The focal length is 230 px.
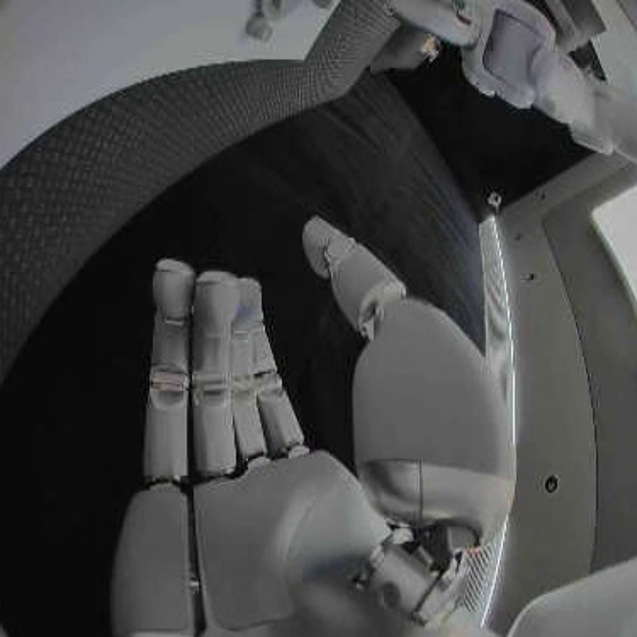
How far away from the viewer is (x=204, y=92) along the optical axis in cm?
17.9

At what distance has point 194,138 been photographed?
22.2 cm

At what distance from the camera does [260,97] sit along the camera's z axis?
0.28m

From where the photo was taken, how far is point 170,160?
210 mm

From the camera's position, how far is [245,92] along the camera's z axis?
23.9 cm

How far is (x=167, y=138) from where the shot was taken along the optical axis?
18.0cm

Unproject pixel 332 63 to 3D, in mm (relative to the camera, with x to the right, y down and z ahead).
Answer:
(33, -426, 368)

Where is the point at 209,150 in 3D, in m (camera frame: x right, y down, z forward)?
(-0.153, -0.193, 0.272)

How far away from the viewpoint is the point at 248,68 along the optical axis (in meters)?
0.20

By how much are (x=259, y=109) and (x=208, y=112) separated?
0.415 feet

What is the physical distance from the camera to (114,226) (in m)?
0.18

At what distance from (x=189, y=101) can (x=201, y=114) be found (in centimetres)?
3.4

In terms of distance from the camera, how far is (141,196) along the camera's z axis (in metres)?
0.20

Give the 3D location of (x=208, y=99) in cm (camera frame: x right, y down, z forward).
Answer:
(-11.9, -19.4, 19.1)

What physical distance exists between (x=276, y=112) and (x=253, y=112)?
87 mm
